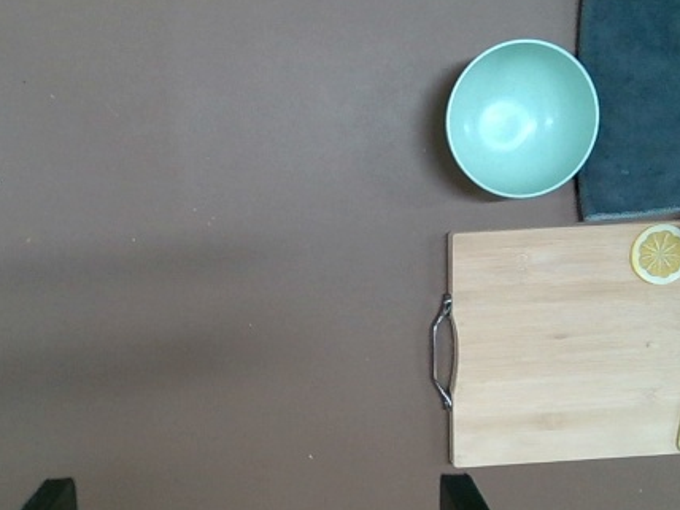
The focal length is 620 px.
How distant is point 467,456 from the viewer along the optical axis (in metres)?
0.614

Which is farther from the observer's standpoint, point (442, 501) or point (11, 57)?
point (11, 57)

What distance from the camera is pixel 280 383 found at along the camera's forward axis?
1.960ft

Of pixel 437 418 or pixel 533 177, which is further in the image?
pixel 437 418

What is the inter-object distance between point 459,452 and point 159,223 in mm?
367

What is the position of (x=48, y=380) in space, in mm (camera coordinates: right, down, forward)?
(-283, 122, 576)

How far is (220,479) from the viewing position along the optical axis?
605 millimetres

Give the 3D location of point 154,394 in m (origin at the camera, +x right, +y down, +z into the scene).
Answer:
(-0.181, 0.136, 0.587)

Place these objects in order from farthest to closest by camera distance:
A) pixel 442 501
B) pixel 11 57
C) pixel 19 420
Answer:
1. pixel 19 420
2. pixel 11 57
3. pixel 442 501

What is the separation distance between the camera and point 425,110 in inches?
22.67

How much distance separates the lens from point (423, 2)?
1.846ft

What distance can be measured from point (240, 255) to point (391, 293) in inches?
5.86

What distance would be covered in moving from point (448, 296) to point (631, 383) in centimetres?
20.5

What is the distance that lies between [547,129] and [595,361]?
9.07 inches

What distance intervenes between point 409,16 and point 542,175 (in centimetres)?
18.7

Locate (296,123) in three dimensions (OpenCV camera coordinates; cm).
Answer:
(-4.1, -12.1, 56.6)

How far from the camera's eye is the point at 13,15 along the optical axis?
20.86 inches

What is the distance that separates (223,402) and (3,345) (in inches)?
8.56

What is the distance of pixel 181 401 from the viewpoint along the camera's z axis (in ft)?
1.937

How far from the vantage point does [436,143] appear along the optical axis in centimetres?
58.1

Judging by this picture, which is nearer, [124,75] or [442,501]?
[442,501]

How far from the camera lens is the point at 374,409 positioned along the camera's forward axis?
0.609 metres

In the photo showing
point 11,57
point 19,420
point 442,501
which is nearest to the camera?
point 442,501
